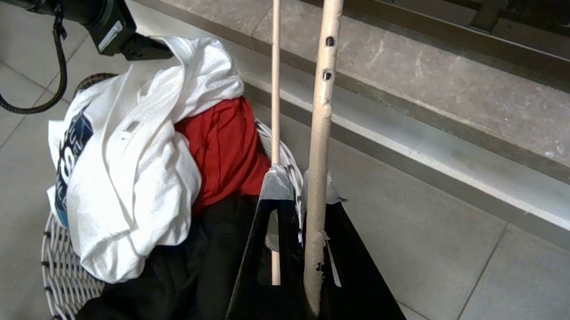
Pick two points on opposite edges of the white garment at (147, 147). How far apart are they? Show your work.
Physical size ≈ 18.6 cm
Edge pixels: (102, 82), (191, 211)
Size in pixels = √((191 − 102)² + (211 − 82)²) = 157 px
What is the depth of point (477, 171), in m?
0.585
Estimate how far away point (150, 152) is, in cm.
36.7
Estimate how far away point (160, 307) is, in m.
0.435
